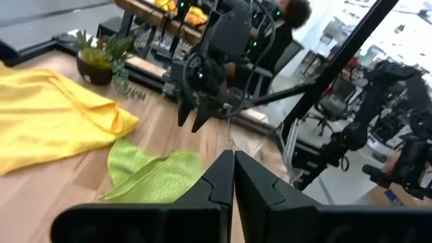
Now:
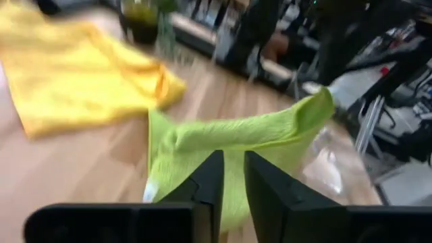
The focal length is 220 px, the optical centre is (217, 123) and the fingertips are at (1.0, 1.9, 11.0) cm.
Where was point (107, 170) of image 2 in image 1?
[72, 197]
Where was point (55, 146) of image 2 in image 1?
[24, 180]
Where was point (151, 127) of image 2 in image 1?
[109, 157]
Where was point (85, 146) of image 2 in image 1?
[51, 178]
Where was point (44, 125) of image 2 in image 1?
[13, 164]
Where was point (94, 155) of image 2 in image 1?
[60, 185]
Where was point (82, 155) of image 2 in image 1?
[50, 185]
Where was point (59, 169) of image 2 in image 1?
[30, 198]
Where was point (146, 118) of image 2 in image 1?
[104, 150]
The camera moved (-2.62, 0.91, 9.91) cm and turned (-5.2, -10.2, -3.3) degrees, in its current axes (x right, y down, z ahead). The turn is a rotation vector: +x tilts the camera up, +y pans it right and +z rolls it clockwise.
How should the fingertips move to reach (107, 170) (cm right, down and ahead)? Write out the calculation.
In image 1: (72, 197)
Lens distortion: small
With the camera's turn undone = (72, 197) rotated by (5.2, 10.2, 3.3) degrees = (122, 163)
Parallax in x = 122 - 107 = 15 px
Pixels from centre = 122 - 217 = -95 px
Depth = (focal length * move right - pixels from centre * move ahead) / parallax = (220 * (-2.62) - (-95) * 9.91) / 15 = (-576.4 - (-941.45)) / 15 = 365.05 / 15 = 24.3 cm
Right of the camera ≈ -12.3 cm
Down from the camera ≈ 5.3 cm
Offset = (right, down, depth) - fingertips = (-12.3, 5.3, 24.3) - (1.0, 1.9, 11.0) = (-13.3, 3.4, 13.3) cm
Between the fingers? no
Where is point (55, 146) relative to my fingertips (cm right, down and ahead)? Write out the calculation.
In image 1: (24, 180)
Lens distortion: small
With the camera's turn undone = (24, 180) rotated by (5.2, 10.2, 3.3) degrees = (85, 145)
Parallax in x = 85 - 55 = 30 px
Pixels from centre = 85 - 217 = -132 px
Depth = (focal length * move right - pixels from centre * move ahead) / parallax = (220 * (-2.62) - (-132) * 9.91) / 30 = (-576.4 - (-1308.12)) / 30 = 731.72 / 30 = 24.4 cm
Right of the camera ≈ -18.2 cm
Down from the camera ≈ 2.7 cm
Offset = (right, down, depth) - fingertips = (-18.2, 2.7, 24.4) - (1.0, 1.9, 11.0) = (-19.2, 0.8, 13.4) cm
Between the fingers? no
